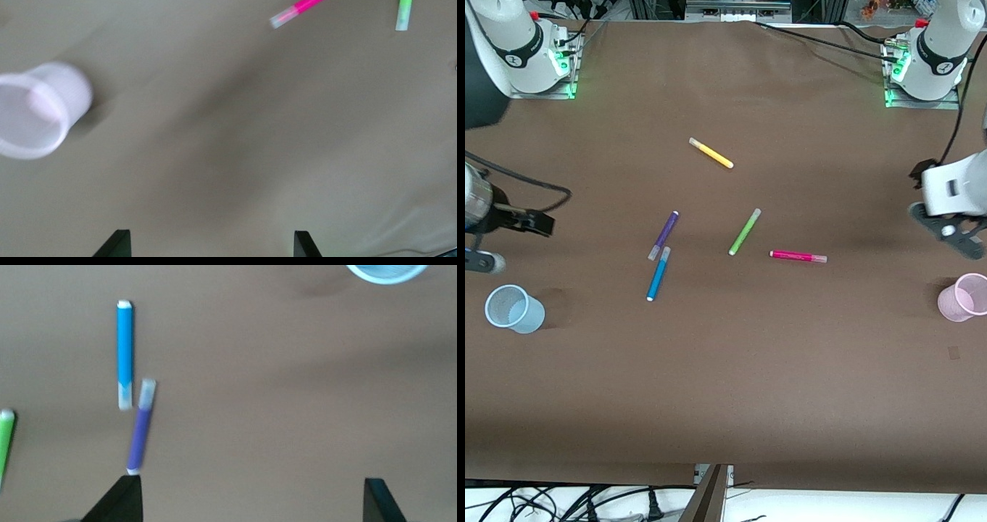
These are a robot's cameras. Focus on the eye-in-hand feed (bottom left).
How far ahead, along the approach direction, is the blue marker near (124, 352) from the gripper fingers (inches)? 11.3 inches.
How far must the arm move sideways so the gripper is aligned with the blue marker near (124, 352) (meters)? Roughly 0.172 meters left for the blue marker near (124, 352).
